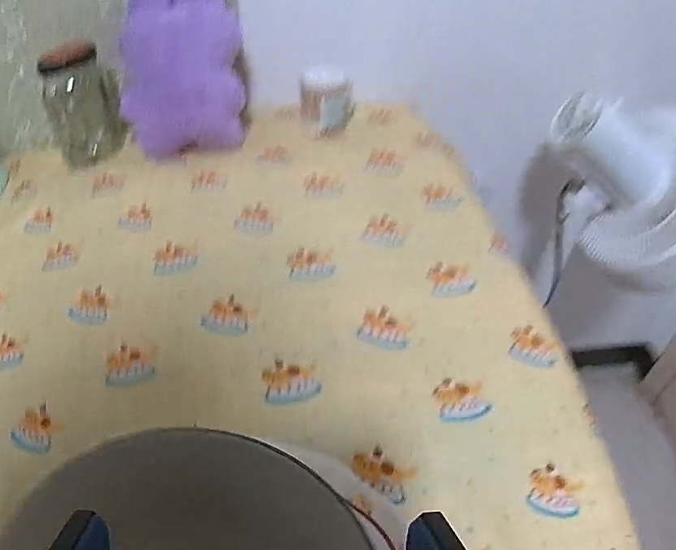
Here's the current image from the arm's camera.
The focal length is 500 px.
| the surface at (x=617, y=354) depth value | 1237mm |
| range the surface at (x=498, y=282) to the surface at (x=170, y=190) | 326mm |
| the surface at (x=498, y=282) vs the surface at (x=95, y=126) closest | The surface at (x=498, y=282) |
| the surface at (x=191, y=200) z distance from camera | 476mm |
